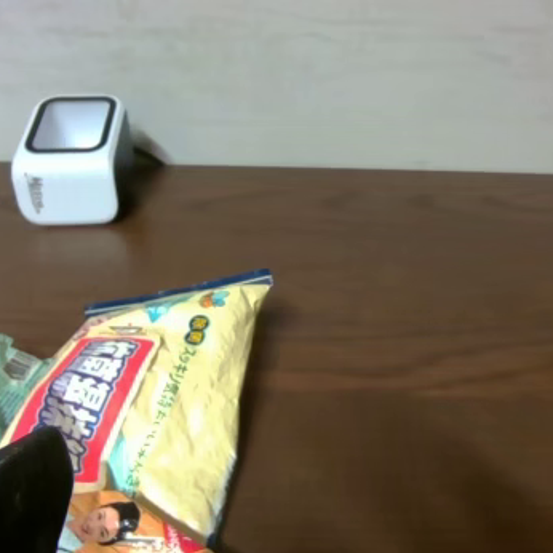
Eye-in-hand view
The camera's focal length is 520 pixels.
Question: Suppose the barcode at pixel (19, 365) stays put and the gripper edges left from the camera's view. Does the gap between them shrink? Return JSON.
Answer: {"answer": "yes"}

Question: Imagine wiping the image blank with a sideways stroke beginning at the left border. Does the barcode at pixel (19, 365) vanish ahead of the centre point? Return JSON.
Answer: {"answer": "yes"}

